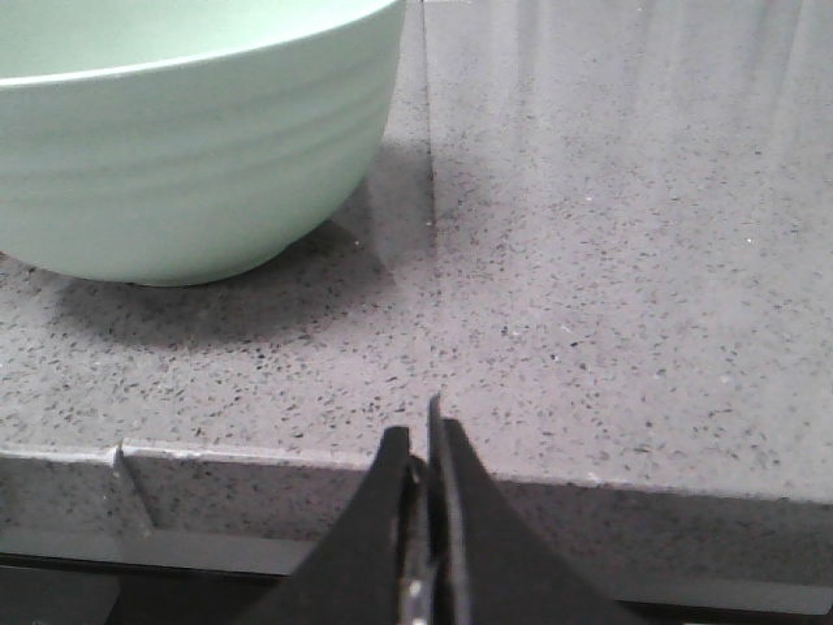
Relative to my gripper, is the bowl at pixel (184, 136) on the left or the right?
left
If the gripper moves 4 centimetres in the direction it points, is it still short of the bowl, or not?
yes
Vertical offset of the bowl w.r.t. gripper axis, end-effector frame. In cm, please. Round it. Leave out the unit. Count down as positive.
-5
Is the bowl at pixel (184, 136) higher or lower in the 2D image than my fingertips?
higher
